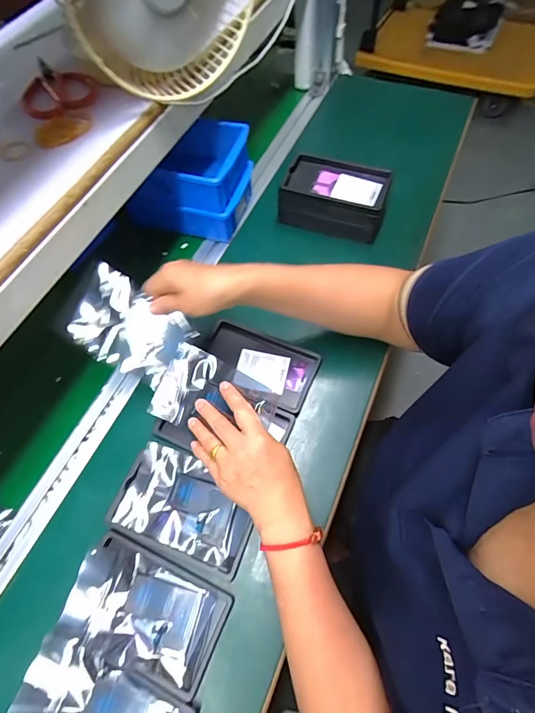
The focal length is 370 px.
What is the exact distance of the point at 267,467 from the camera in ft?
1.218

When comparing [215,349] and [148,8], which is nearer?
[148,8]

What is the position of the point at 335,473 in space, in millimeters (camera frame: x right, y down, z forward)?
(81, 139, 442)

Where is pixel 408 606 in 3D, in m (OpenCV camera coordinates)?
(0.101, 0.178, 0.265)

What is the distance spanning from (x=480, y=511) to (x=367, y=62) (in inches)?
87.54

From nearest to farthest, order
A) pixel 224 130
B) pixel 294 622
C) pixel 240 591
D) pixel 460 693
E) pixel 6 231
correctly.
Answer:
pixel 460 693, pixel 294 622, pixel 240 591, pixel 6 231, pixel 224 130

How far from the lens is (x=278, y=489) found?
0.366 m

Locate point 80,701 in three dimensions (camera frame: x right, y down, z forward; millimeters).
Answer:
(-180, 331, 357)

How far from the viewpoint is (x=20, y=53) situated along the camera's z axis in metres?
0.485

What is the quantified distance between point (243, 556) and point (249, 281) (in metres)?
0.303

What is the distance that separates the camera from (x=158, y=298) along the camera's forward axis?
1.389 feet

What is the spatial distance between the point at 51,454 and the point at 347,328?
1.403 feet

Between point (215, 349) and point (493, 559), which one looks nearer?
point (493, 559)

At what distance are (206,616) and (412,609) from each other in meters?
0.224

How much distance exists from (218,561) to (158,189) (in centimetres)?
51.0

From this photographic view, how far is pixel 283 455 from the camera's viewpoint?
1.255 ft

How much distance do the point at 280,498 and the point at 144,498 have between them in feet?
0.574

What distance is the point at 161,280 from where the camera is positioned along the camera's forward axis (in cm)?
41.2

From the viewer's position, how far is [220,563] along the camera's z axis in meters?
0.407

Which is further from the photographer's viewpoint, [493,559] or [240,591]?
[240,591]

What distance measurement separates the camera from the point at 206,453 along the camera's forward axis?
0.403 m

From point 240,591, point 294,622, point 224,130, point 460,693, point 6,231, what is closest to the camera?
point 460,693

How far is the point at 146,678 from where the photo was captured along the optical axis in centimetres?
36.1
